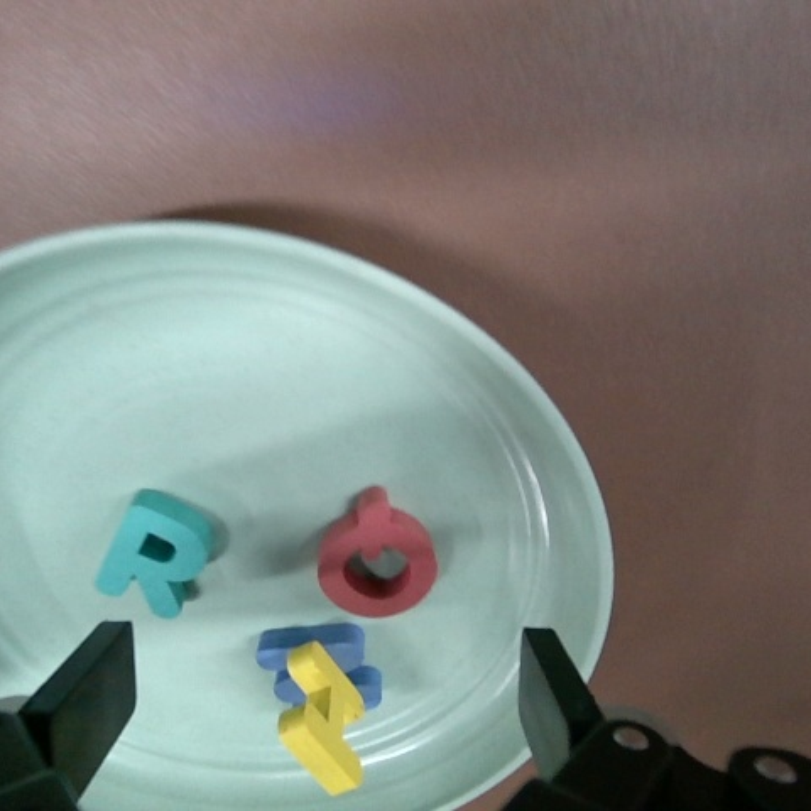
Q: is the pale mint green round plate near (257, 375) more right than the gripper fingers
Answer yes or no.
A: No.
